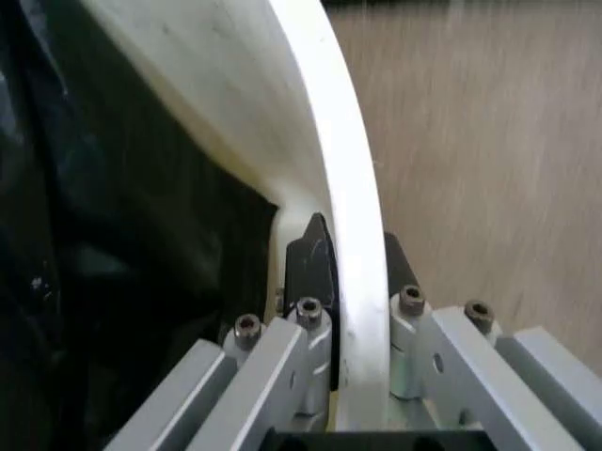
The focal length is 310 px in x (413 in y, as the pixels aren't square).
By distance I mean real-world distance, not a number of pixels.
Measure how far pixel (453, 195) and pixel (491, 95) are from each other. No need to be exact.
0.12 meters
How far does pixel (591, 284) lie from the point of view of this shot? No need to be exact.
0.37 meters
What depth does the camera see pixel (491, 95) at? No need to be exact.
0.42 meters
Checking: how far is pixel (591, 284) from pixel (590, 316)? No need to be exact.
0.03 meters
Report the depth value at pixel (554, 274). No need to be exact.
0.38 meters
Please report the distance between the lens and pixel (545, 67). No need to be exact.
0.41 meters
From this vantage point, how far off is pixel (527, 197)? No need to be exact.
0.40 meters
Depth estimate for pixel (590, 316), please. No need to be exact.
0.37 meters
